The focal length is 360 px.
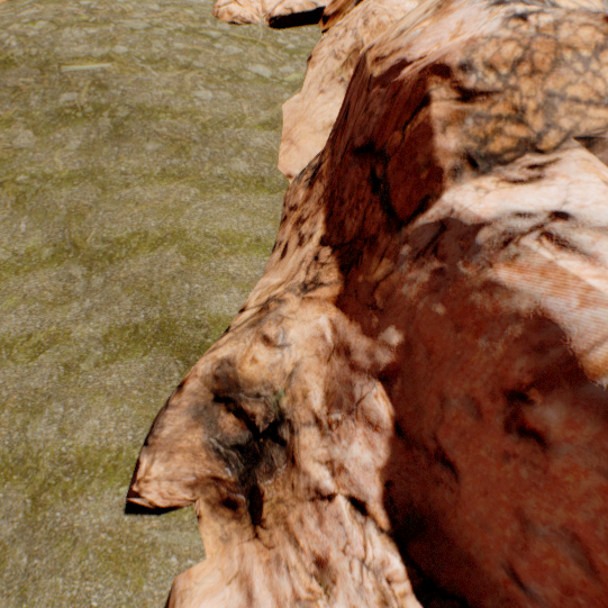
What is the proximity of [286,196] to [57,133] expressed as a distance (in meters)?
9.13

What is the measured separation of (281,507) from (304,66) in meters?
17.5

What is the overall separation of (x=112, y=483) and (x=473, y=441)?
7500 mm

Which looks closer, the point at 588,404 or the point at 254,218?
the point at 588,404

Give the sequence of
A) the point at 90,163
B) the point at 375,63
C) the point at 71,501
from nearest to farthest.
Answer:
the point at 375,63 → the point at 71,501 → the point at 90,163

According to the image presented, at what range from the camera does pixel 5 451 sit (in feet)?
27.9

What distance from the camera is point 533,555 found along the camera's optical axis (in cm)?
324

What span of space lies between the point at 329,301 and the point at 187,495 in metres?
4.99

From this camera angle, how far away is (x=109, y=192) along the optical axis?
478 inches

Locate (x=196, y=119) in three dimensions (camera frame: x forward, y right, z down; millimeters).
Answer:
(13796, -4030, -6873)

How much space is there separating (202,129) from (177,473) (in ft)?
38.3

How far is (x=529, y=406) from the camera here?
3214mm

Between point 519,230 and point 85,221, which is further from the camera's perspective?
point 85,221

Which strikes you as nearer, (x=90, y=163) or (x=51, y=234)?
(x=51, y=234)

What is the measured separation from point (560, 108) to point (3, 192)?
628 inches

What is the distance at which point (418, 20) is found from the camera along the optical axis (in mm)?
6643

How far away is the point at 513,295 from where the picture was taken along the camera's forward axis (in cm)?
358

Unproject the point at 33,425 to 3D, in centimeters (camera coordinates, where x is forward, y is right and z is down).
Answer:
(871, -658, 297)

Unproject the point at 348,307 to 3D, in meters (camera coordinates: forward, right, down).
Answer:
(6.44, 0.81, 0.07)

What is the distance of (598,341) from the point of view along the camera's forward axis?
2.84 meters

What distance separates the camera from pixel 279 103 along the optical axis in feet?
48.8

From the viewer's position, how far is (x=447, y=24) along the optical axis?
578cm

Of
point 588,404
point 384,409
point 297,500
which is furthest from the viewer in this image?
point 297,500
